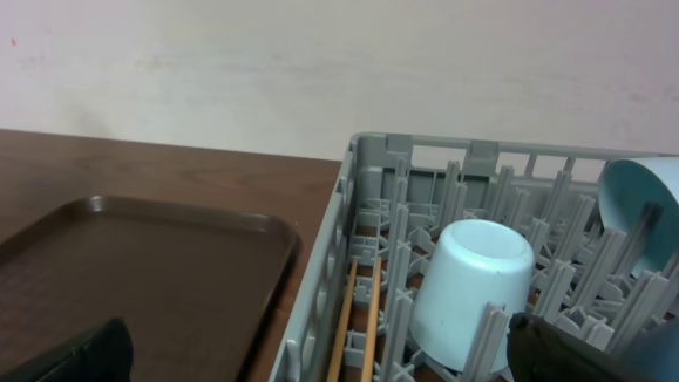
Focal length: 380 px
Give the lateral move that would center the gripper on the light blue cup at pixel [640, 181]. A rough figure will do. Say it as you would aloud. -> Right: twenty-nine centimetres.
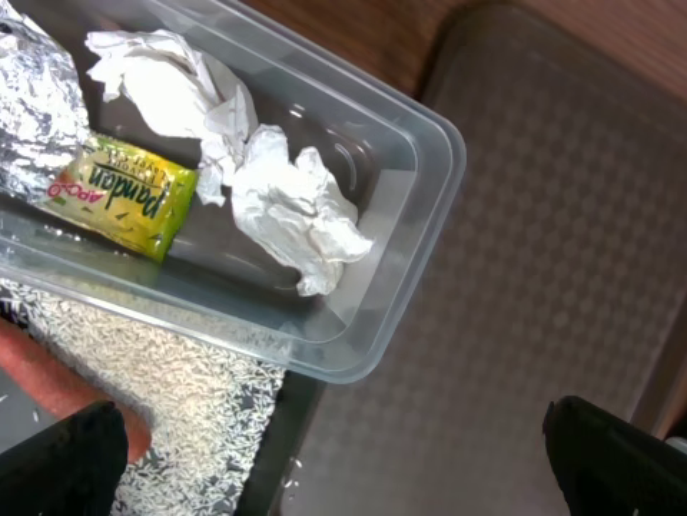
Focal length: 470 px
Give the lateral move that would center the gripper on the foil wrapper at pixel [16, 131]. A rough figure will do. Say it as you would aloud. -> Left: sixteen centimetres.
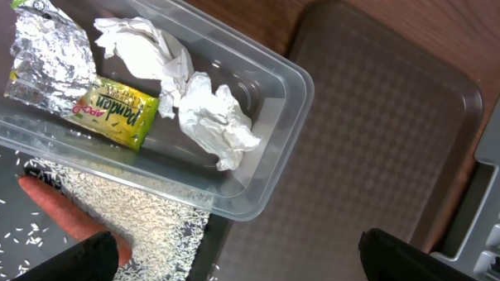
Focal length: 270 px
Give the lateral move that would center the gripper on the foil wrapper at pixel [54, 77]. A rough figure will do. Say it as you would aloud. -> Left: sixteen centimetres.
